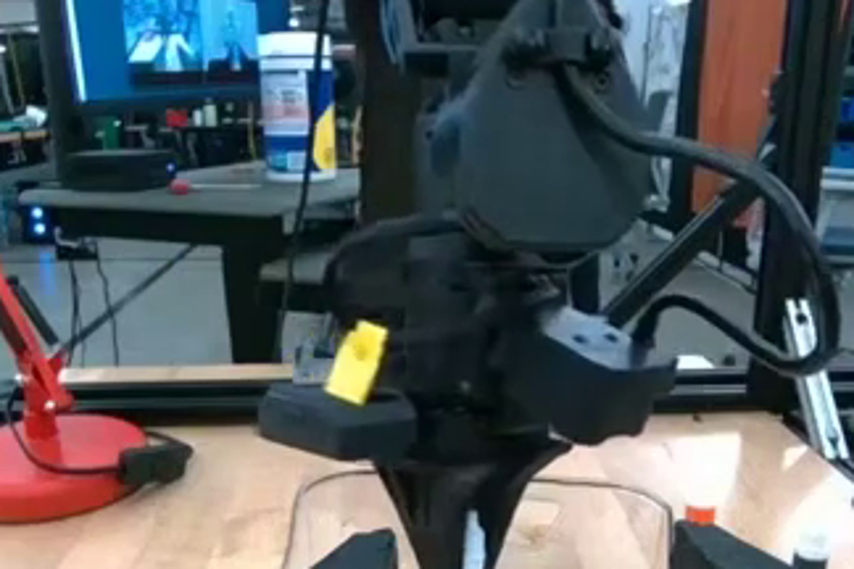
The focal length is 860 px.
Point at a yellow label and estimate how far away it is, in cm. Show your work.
Location: (349, 385)
Edges: (343, 399), (373, 324)
Size in the image = sqrt((373 - 343)^2 + (399 - 324)^2) = 81 px
Actual size: about 3.1 cm
Depth = focal length * actual size / size in the image = 860 * 3.1 / 81 = 32.9 cm
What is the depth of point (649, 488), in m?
0.629
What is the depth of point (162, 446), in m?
0.629
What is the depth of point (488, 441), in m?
0.350
